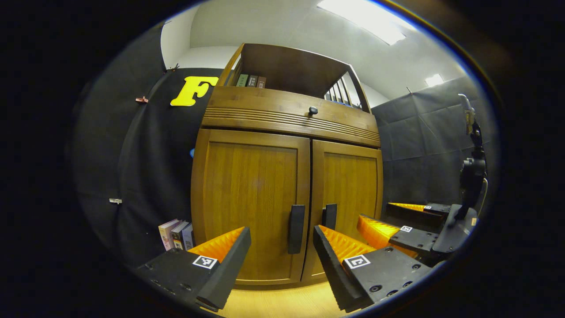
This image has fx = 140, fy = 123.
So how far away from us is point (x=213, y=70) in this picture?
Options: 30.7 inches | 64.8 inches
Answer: 30.7 inches
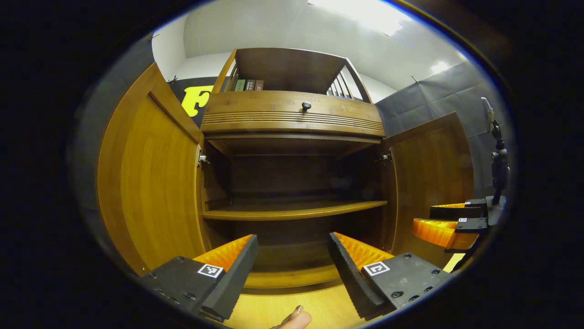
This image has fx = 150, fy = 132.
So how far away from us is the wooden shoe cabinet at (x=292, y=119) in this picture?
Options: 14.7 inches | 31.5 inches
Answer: 14.7 inches
